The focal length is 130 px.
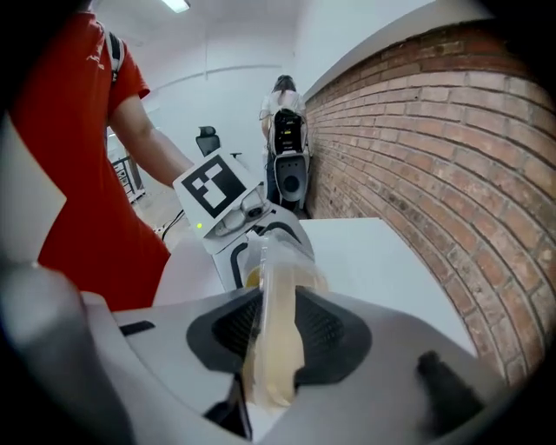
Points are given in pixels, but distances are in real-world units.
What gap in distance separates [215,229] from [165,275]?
0.20 meters

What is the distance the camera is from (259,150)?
2.15 meters

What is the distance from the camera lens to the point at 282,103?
3.092 ft

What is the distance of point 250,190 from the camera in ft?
0.49

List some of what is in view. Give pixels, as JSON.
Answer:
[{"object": "lid", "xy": [279, 286]}, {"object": "brick wall", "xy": [451, 156]}]

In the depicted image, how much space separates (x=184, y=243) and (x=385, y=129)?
85.6 centimetres

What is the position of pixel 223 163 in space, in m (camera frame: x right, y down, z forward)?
(-0.063, -0.065, 0.135)

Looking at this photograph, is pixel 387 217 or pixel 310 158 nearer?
pixel 387 217

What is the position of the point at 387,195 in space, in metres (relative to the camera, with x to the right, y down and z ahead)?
(0.461, -0.110, 0.464)

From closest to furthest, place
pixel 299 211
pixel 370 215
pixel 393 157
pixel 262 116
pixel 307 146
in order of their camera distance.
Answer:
pixel 393 157, pixel 370 215, pixel 262 116, pixel 307 146, pixel 299 211

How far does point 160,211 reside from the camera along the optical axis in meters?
1.80

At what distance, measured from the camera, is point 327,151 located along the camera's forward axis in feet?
3.40

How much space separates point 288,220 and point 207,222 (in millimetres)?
112

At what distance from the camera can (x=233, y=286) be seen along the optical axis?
15.6cm

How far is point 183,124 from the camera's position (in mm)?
1733

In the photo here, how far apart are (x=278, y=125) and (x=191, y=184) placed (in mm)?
1291

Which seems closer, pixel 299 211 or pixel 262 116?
pixel 262 116

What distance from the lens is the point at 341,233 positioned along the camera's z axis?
1.075ft
